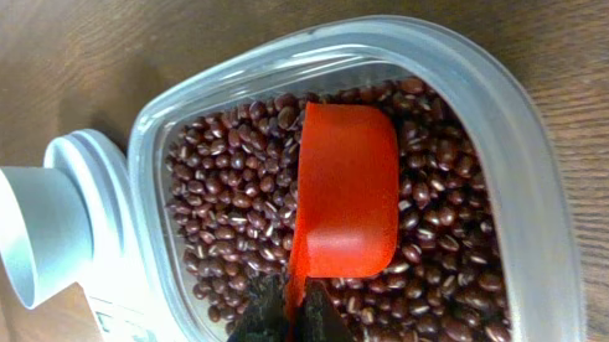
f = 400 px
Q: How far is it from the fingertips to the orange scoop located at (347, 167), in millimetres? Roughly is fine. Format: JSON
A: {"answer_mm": 40}
